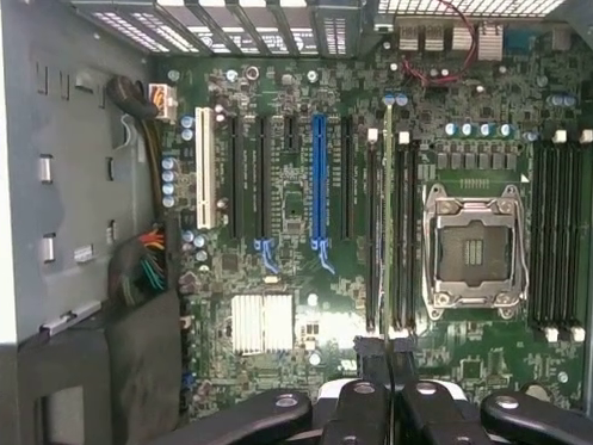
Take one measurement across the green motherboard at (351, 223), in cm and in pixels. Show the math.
Actual size ≈ 30.5 cm
Opposite edges: (182, 228), (589, 217)
Size in pixels = √((589 - 182)² + (228 - 217)²) = 407 px
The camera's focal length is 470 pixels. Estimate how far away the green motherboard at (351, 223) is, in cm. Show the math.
Distance = focal length × actual size / size in pixels = 470 × 30.5 / 407 = 35.2 cm
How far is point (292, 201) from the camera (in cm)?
34.8
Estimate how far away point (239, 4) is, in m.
0.236
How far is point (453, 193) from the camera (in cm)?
35.2
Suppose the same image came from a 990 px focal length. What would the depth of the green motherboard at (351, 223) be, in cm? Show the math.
Distance = focal length × actual size / size in pixels = 990 × 30.5 / 407 = 74.2 cm
